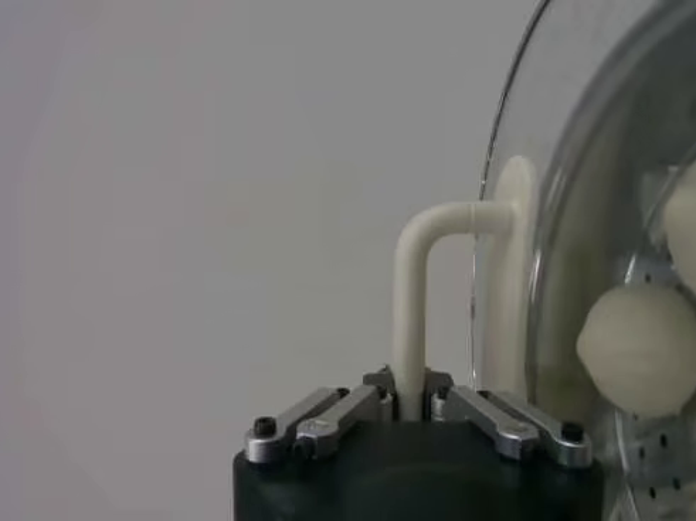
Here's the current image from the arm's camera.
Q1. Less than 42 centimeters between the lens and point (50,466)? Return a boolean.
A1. False

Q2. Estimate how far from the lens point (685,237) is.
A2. That's 19 centimeters.

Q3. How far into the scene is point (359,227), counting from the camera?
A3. That's 50 centimeters.

